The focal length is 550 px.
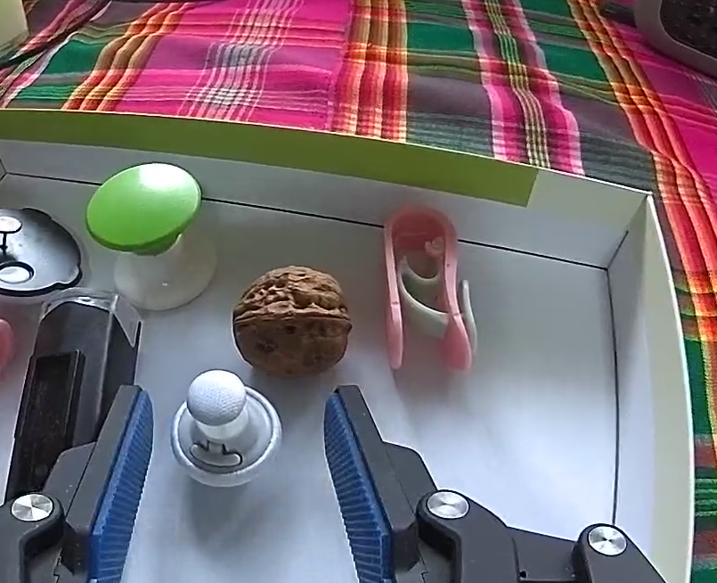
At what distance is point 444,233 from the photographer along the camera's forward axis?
15.6 cm

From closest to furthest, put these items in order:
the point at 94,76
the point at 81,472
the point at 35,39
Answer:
the point at 81,472 < the point at 94,76 < the point at 35,39

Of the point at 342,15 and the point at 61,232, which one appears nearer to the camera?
the point at 61,232

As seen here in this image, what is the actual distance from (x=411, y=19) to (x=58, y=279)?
9.37 inches

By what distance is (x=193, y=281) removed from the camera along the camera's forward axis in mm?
160

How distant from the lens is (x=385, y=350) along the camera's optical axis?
153mm

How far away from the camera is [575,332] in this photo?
159 millimetres

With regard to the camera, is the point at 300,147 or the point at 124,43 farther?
the point at 124,43

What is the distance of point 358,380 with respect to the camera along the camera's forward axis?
0.483ft

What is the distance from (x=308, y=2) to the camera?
0.294 metres

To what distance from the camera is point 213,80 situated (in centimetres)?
23.5

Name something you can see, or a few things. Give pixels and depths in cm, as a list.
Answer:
- walnut (293, 320): 13.0 cm
- green-capped holder (144, 211): 13.9 cm
- green-rimmed white tray (639, 309): 14.3 cm
- small white knob (223, 415): 10.9 cm

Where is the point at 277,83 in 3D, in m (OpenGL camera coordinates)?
(-0.033, 0.092, -0.230)

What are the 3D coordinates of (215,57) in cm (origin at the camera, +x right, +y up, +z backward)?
(-6.5, 11.3, -24.1)

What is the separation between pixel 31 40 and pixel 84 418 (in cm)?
28.7

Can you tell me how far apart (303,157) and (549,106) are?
12.8cm

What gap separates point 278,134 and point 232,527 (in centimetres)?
11.0

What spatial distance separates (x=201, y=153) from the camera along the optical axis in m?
0.167
